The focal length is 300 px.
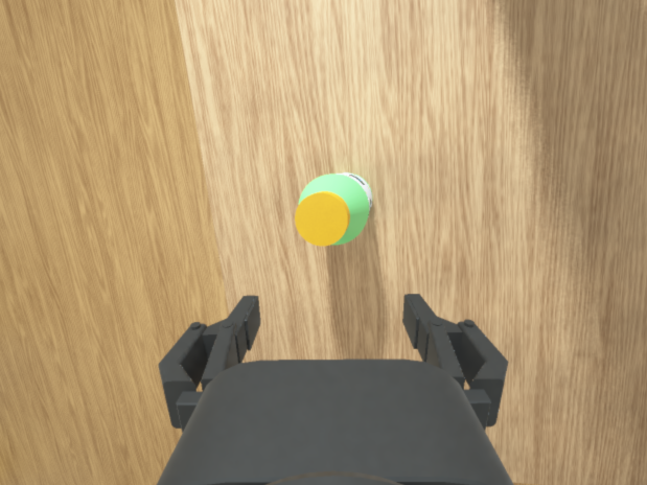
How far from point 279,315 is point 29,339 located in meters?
1.70

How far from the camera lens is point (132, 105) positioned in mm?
1050

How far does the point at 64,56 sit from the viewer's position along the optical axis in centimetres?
105.6

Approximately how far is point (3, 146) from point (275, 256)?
1.52 meters

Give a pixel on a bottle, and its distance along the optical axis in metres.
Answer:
[330, 212], 0.166 metres

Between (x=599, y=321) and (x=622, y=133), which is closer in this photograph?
(x=622, y=133)

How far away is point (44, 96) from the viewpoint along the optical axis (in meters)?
1.10

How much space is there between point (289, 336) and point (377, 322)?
0.10m

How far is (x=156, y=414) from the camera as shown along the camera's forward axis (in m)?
1.36

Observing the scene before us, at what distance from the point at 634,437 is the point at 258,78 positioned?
20.14 inches

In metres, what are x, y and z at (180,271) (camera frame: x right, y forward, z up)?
(-0.547, 1.168, -0.109)

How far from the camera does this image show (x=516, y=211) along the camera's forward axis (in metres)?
0.27

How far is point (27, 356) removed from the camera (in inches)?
56.23

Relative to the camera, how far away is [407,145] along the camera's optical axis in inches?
10.93

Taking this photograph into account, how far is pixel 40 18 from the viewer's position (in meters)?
1.04

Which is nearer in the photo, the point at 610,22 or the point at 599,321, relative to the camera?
the point at 610,22

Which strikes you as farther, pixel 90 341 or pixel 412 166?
pixel 90 341

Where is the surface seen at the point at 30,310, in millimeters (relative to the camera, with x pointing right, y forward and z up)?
(-1291, 1359, -301)
